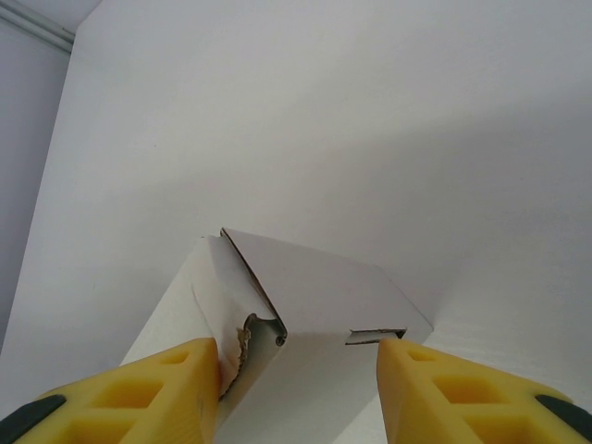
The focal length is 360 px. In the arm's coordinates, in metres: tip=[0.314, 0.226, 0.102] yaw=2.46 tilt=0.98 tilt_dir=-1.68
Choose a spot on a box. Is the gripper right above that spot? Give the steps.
Box: at (324, 296)
Going straight down, the gripper lands at: (301, 358)
Offset right in the picture ≈ -0.005 m (measured parallel to the ground, though from here the point appears right of the landing spot)
Offset up in the picture ≈ 0.018 m
Picture right, in the arm's axes = (cos(yaw), sin(yaw)) = (cos(2.46), sin(2.46)) = (-0.777, 0.630)
Picture up, in the arm's axes = (-sin(yaw), cos(yaw)) = (-0.630, -0.777)
Move = offset right * picture right + offset up * picture up = -0.005 * (-0.777, 0.630) + 0.018 * (-0.630, -0.777) = (-0.007, -0.017) m
Goal = tip + move = (0.314, 0.226) + (-0.007, -0.017) = (0.307, 0.209) m
Length of the move = sqrt((-0.007)^2 + (-0.017)^2) = 0.018 m
Lined up (within 0.02 m)? 0.018 < 0.02, so yes
